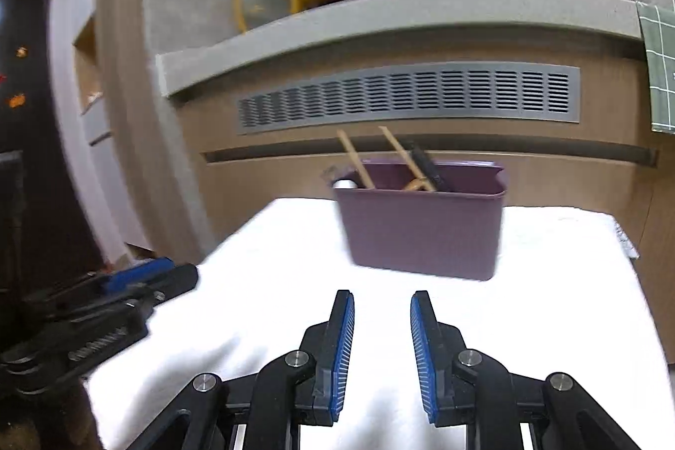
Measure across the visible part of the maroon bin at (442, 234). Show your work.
Real size ≈ 17.0 cm
Opposite edges: (338, 205), (500, 222)
Size in pixels = √((500 − 338)² + (222 − 205)²) = 163 px
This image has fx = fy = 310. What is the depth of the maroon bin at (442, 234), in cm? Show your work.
Depth = focal length × real size / size in pixels = 310 × 17.0 / 163 = 32.3 cm
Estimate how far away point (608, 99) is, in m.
0.314
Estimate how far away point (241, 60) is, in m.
0.438
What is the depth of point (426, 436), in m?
0.179
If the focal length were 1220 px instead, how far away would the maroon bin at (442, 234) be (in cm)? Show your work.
Depth = focal length × real size / size in pixels = 1220 × 17.0 / 163 = 127.2 cm
